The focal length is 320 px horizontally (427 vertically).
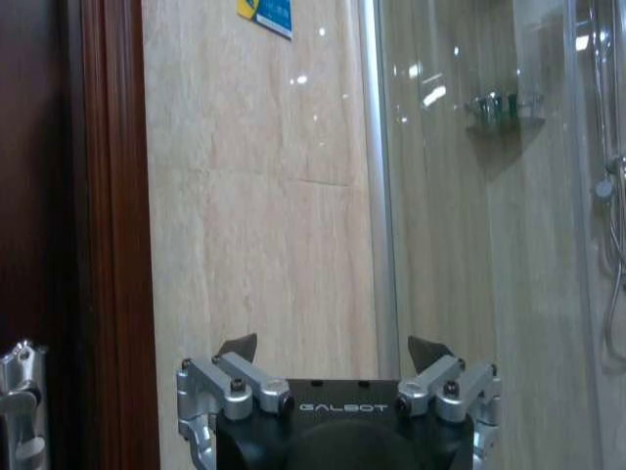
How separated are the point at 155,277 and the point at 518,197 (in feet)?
2.000

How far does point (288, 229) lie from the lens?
0.583m

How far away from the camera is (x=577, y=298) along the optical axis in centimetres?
50.5

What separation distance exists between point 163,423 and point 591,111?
72.5 centimetres

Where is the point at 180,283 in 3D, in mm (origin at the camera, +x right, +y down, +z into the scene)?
(-191, 47, 452)

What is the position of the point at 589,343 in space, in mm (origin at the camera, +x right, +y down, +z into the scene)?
(434, 123, 495)

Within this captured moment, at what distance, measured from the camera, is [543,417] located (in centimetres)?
54.0

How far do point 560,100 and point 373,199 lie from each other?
0.368 meters

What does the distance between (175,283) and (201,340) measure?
74 mm

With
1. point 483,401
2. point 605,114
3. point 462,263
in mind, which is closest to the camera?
point 483,401

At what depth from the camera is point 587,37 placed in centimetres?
49.3

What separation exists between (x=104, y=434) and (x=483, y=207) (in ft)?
2.176

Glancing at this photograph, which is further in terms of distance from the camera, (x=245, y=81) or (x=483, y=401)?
(x=245, y=81)

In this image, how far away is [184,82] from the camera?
475 mm

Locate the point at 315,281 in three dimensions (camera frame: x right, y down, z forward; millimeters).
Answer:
(2, 62, 617)

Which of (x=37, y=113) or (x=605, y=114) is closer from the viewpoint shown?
(x=37, y=113)

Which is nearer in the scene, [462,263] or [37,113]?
[37,113]

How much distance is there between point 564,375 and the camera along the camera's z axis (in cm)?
51.9

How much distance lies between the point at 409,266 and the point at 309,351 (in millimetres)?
275

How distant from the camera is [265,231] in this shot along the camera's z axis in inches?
21.67

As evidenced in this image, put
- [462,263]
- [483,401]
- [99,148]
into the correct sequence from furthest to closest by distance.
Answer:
[462,263], [99,148], [483,401]

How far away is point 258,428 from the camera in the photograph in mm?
120

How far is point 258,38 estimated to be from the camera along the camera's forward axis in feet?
1.868
